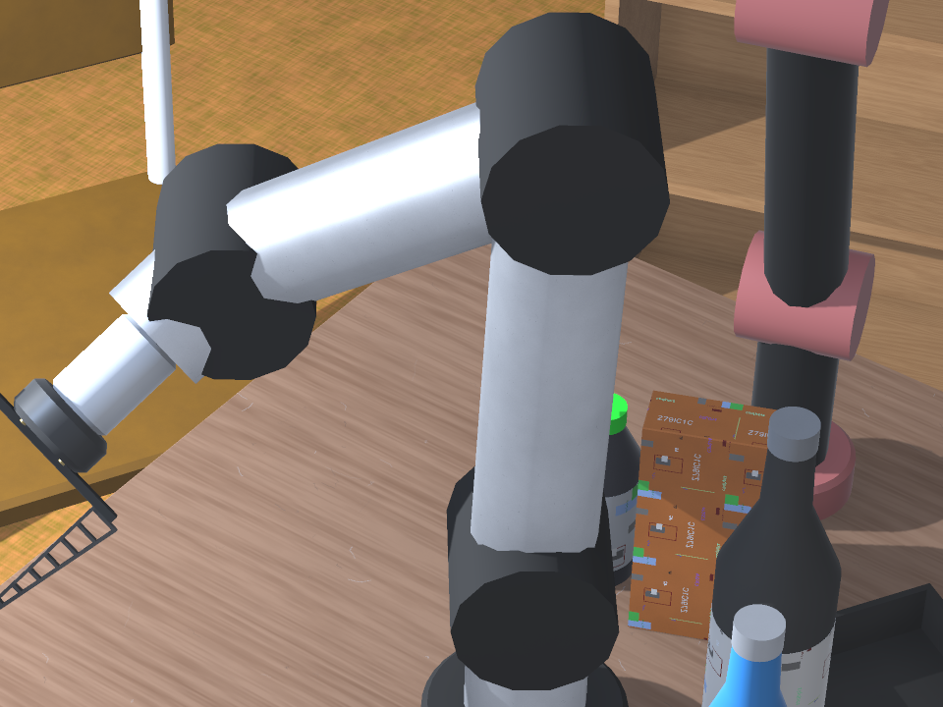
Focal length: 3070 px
depth at the bottle seen at (x=781, y=567): 1.8m.
farther target (the box seen at (x=691, y=505), the spot at (x=260, y=67)): The spot at (x=260, y=67).
est. distance the bottle seen at (x=781, y=567) to the box seen at (x=691, y=505): 0.2m.
the spot at (x=582, y=654) depth value: 1.9m.
the spot at (x=706, y=506) camera distance: 2.0m.
